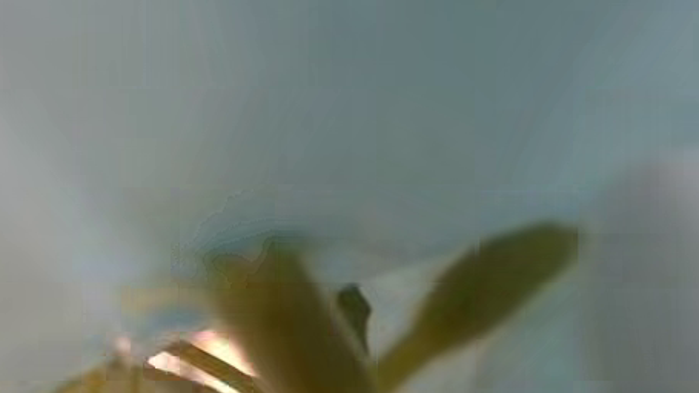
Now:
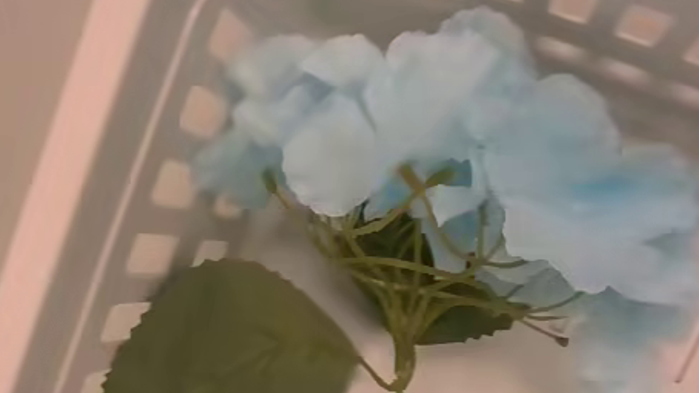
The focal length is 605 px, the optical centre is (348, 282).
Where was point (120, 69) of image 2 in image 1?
out of view
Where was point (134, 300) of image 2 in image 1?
out of view
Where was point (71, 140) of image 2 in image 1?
out of view
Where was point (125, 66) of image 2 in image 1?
out of view
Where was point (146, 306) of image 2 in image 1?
out of view
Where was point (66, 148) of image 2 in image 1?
out of view
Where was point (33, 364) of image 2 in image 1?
out of view
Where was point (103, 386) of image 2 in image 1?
out of view
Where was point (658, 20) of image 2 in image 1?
out of view
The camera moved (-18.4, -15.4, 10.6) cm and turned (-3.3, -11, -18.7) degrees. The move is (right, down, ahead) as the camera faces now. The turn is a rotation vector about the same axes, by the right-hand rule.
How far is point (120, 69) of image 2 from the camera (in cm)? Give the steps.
In image 1: out of view, so can't triangulate
Estimated depth ≈ 15.9 cm
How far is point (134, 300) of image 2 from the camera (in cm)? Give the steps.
In image 1: out of view, so can't triangulate
Estimated depth ≈ 20.7 cm
